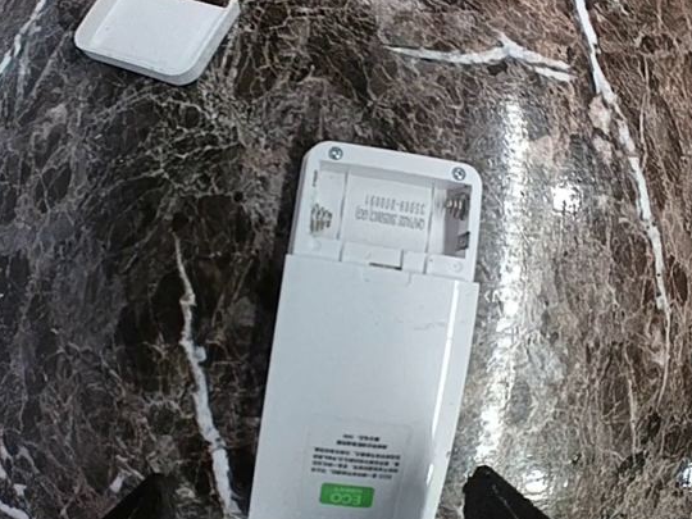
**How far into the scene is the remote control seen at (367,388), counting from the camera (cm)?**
11.5 cm

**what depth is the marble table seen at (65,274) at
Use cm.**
12.9 cm

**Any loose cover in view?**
yes

